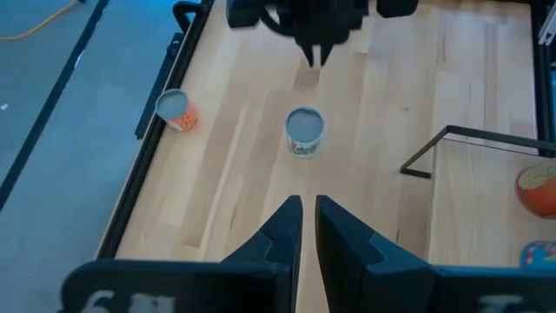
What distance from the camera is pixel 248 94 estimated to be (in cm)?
59.5

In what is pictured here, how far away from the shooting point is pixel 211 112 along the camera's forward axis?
1.924 ft

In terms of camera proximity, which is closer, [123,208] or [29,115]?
[123,208]

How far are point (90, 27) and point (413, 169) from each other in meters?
2.138

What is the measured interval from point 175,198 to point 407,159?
0.441 metres

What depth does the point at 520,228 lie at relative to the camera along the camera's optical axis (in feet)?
1.101

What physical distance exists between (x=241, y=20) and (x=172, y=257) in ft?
1.340

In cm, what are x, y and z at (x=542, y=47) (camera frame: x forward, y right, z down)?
(58.1, 54.7, -23.3)

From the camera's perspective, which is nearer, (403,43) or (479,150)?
(479,150)

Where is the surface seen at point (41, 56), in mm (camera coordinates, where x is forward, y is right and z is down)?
(1746, -1502, -641)

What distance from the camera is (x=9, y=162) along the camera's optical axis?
59.46 inches

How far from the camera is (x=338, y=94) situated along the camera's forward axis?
1.908 feet

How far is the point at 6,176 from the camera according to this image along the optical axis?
1483 millimetres

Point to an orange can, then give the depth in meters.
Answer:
(176, 109), 0.531 meters

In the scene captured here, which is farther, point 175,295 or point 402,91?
point 402,91

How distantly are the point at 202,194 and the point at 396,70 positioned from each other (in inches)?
18.49

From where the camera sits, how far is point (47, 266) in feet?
4.283

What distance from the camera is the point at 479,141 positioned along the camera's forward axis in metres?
0.485
